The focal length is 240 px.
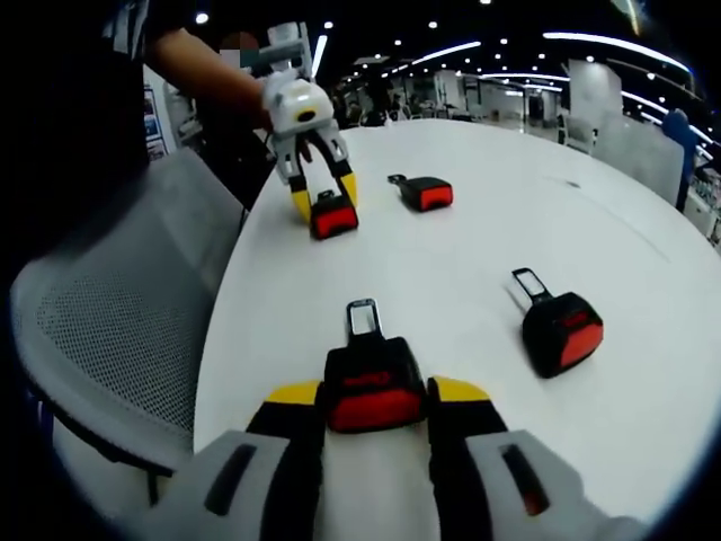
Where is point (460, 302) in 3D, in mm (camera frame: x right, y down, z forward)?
(66, 18, 165)

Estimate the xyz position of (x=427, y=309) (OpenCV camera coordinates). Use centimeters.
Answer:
(4.2, 2.2, 16.6)

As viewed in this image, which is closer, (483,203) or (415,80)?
(483,203)

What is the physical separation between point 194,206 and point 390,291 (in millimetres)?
313

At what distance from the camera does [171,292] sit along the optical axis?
7.17 inches

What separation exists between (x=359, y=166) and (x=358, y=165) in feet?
0.04

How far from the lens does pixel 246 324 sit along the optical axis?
7.14 inches

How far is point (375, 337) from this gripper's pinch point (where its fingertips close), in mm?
30

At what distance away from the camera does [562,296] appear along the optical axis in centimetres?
11.9

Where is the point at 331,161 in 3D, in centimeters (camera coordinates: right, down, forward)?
(-5.0, -15.5, 28.8)

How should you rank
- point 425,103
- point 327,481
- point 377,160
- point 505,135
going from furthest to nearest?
point 425,103 > point 505,135 > point 377,160 > point 327,481

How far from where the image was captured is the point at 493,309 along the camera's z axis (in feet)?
0.51

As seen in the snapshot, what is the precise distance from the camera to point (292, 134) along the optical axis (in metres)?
0.26

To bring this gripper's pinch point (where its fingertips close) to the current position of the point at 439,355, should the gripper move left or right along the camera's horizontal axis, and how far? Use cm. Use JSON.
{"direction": "right", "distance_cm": 3.9}

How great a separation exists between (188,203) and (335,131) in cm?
23.5

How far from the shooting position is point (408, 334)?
153mm

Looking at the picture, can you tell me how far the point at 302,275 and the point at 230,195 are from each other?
31.3 cm

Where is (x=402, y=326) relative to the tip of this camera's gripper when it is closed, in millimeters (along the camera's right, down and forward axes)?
(19, -29, 34)

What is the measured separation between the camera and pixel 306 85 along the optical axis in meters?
0.20

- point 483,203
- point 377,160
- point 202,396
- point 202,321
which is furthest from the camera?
point 377,160

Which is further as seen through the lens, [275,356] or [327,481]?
[275,356]

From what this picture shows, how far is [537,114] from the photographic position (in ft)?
11.49

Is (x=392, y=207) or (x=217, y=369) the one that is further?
(x=392, y=207)

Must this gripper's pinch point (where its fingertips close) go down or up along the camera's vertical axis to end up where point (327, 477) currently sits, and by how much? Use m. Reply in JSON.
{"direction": "down", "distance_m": 0.039}

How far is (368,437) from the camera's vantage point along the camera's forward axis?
0.10m

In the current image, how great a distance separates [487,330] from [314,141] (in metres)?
0.31

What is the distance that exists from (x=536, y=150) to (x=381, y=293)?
2.557 ft
